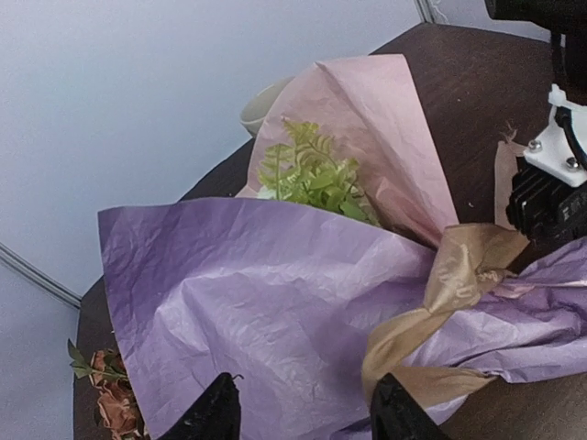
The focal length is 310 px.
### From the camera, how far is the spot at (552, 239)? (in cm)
10.2

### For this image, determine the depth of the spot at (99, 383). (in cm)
24.3

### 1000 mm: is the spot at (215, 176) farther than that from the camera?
No.

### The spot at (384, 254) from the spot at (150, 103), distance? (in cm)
55.8

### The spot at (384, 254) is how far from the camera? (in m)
0.187

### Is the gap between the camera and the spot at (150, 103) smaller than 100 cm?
Yes.

